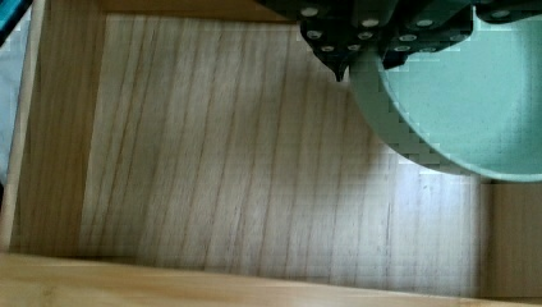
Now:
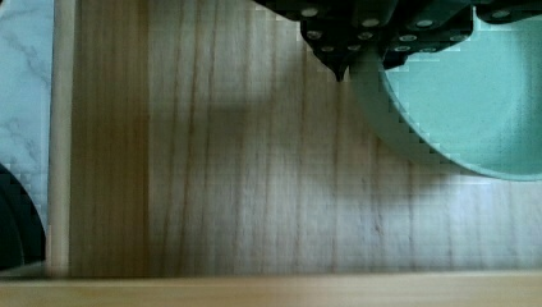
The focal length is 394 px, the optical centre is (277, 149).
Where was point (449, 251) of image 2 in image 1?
[284, 266]
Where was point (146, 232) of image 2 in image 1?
[77, 228]
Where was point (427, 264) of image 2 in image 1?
[268, 273]
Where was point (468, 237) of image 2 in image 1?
[299, 258]
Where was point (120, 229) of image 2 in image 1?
[53, 226]
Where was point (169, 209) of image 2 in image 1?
[96, 214]
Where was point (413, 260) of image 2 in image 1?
[259, 269]
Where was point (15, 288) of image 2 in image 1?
out of view
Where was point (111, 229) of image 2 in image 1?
[45, 226]
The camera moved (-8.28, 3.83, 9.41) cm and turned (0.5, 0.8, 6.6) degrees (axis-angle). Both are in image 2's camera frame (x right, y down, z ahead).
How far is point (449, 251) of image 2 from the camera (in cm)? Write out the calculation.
Match in image 1: (284, 266)
Lens distortion: small
Without the rotation = (284, 266) rotated by (-0.5, -0.8, -6.6) degrees = (292, 268)
Shift in x = 292 - 449 = -157 px
Pixels from centre = 292 - 277 = 15 px
Depth = (focal length * move right - pixels from centre * move ahead) / shift = (394 * (-8.28) - 15 * 9.41) / (-157) = (-3262.32 - 141.15) / (-157) = -3403.47 / (-157) = 21.7 cm
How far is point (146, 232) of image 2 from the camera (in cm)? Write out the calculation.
Match in image 1: (77, 228)
Lens distortion: small
Without the rotation = (77, 228) rotated by (-0.5, -0.8, -6.6) degrees = (80, 255)
Shift in x = 80 - 146 = -66 px
Pixels from centre = 80 - 277 = -197 px
Depth = (focal length * move right - pixels from centre * move ahead) / shift = (394 * (-8.28) - (-197) * 9.41) / (-66) = (-3262.32 - (-1853.77)) / (-66) = -1408.55 / (-66) = 21.3 cm
